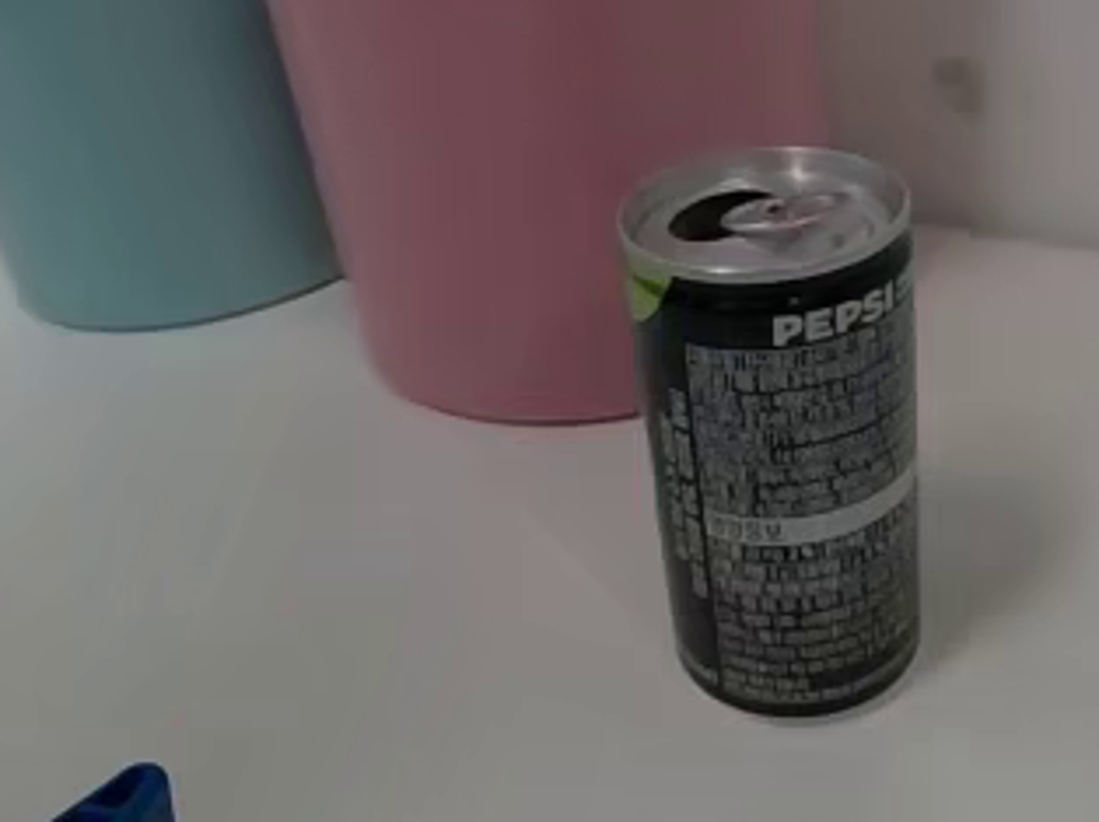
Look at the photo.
Do you know how wide the aluminum can is (m)?
Roughly 0.050 m.
Along whichever side is longest, how long is the aluminum can (m)?
Roughly 0.113 m.
depth of the aluminum can
Give it in m.
Roughly 0.243 m.
